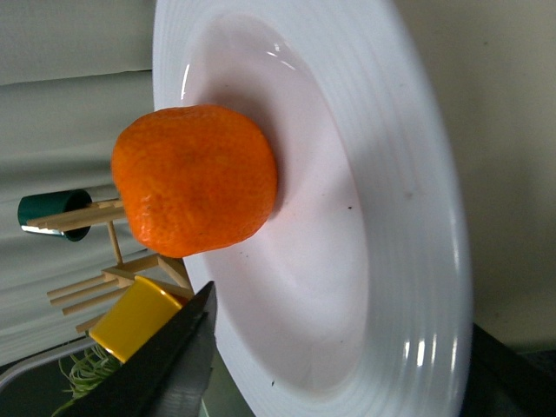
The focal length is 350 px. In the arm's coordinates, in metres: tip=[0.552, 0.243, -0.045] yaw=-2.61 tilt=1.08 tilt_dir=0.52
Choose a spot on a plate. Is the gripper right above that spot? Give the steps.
Plate: at (417, 218)
Going straight down, the gripper lands at: (305, 290)
Offset right in the picture ≈ 0.025 m
Offset up in the picture ≈ 0.036 m
Picture right, in the arm's axes = (cos(yaw), sin(yaw)) = (cos(-2.61), sin(-2.61)) = (-0.862, -0.507)
Picture up, in the arm's axes = (-sin(yaw), cos(yaw)) = (0.507, -0.862)
Move = offset right × picture right + offset up × picture up = 0.025 × (-0.862, -0.507) + 0.036 × (0.507, -0.862) = (-0.003, -0.044) m
Target = tip + move = (0.552, 0.243) + (-0.003, -0.044) = (0.549, 0.199) m
Distance to move = √((-0.003)² + (-0.044)²) = 0.044 m
Lined up (within 0.02 m)? 0.044 ≥ 0.02, so no
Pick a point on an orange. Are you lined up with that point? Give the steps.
Orange: at (193, 178)
Going straight down, the gripper lands at: (305, 290)
Offset right in the picture ≈ -0.052 m
Offset up in the picture ≈ 0.018 m
Picture right, in the arm's axes = (cos(yaw), sin(yaw)) = (cos(-2.61), sin(-2.61)) = (-0.862, -0.507)
Picture up, in the arm's axes = (-sin(yaw), cos(yaw)) = (0.507, -0.862)
Move = offset right × picture right + offset up × picture up = -0.052 × (-0.862, -0.507) + 0.018 × (0.507, -0.862) = (0.054, 0.011) m
Target = tip + move = (0.552, 0.243) + (0.054, 0.011) = (0.606, 0.254) m
Distance to move = √(0.054² + 0.011²) = 0.055 m
Lined up (within 0.02 m)? 0.055 ≥ 0.02, so no
